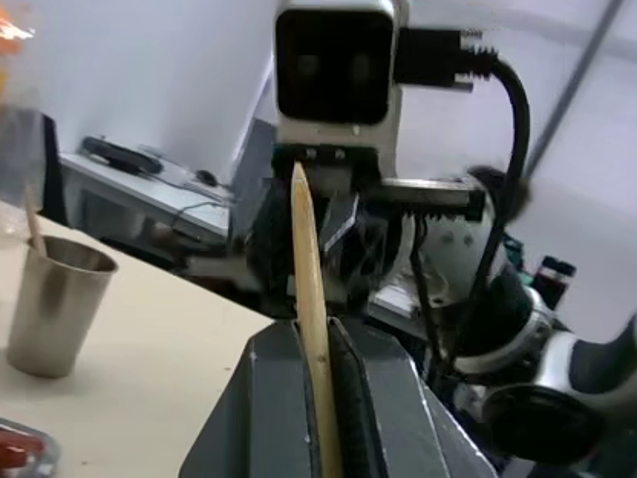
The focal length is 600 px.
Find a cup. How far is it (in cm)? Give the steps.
Position in the image: (65, 284)
Edges: (18, 300), (94, 316)
Span in the image = √((94 - 18)² + (316 - 300)²) = 78 px
Real span ≈ 5.4 cm
Distance from the camera = focal length × real span / span in the image = 600 × 5.4 / 78 = 41.5 cm
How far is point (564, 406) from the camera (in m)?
0.364
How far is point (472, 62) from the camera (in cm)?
20.5
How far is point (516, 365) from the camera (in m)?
0.369
